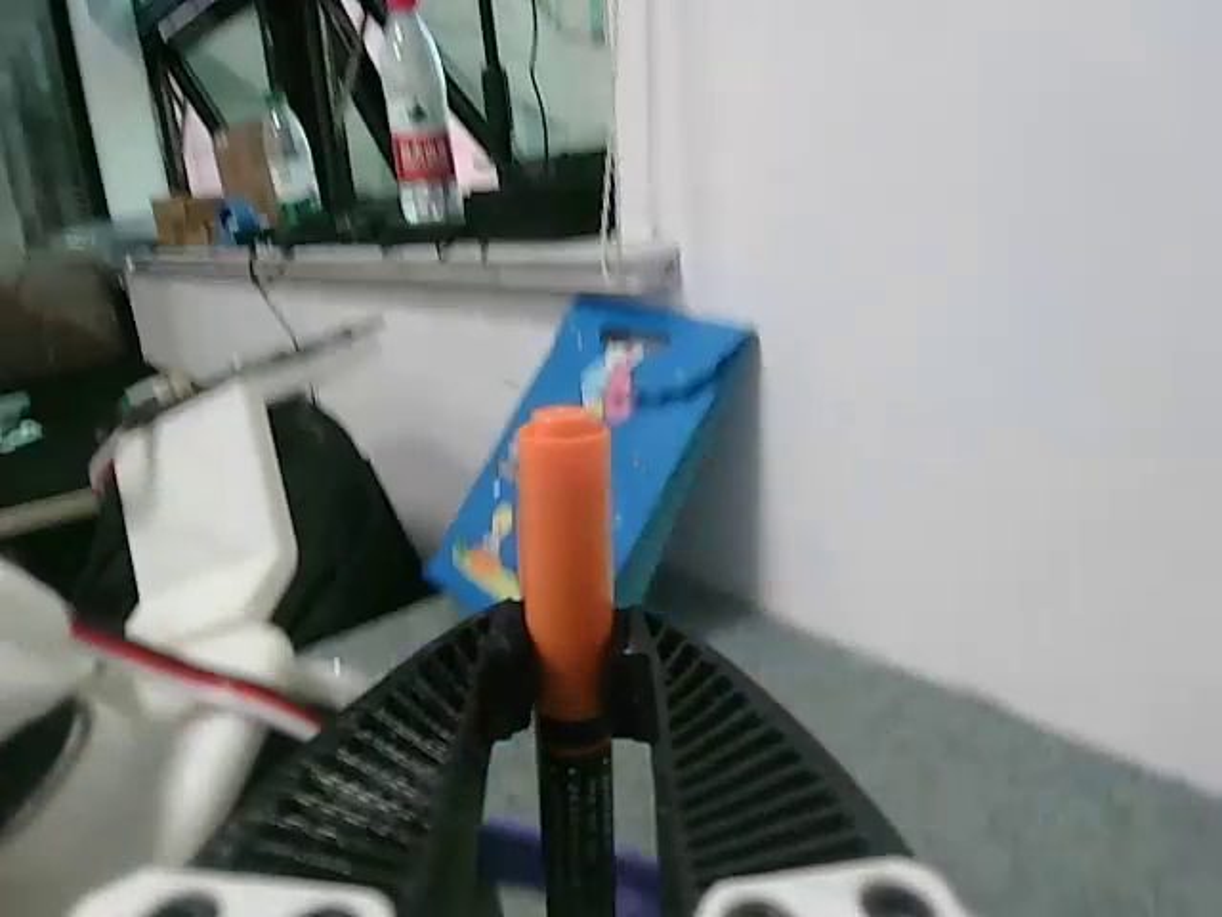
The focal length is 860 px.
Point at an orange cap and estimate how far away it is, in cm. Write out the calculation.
Location: (562, 440)
Endpoints: (563, 407), (567, 719)
Apparent size = sqrt((567 - 563)^2 + (719 - 407)^2) = 312 px
True size: about 4.4 cm
Depth = focal length * true size / apparent size = 860 * 4.4 / 312 = 12.1 cm
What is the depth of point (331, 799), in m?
0.085
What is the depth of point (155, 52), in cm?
235.9
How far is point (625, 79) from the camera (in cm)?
63.9
